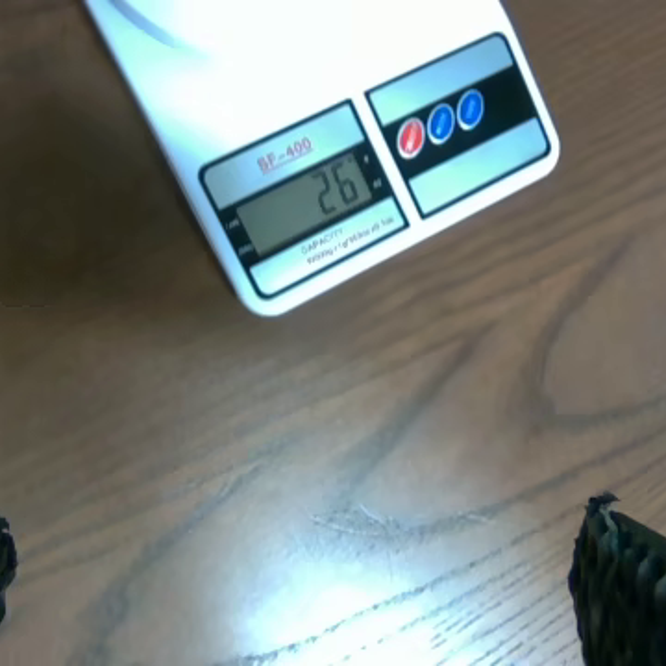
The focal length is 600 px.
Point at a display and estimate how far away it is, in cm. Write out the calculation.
Pixel: (306, 202)
Opposite edges: (246, 232), (362, 175)
Apparent size = √((362 − 246)² + (232 − 175)²) = 129 px
Physical size ≈ 5.1 cm
Depth = focal length × physical size ÷ apparent size = 600 × 5.1 ÷ 129 = 23.7 cm
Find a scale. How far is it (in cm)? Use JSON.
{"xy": [348, 117], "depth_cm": 23.4}
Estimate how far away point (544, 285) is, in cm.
26.5
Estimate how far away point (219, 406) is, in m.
0.239
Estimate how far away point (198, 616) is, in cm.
23.2
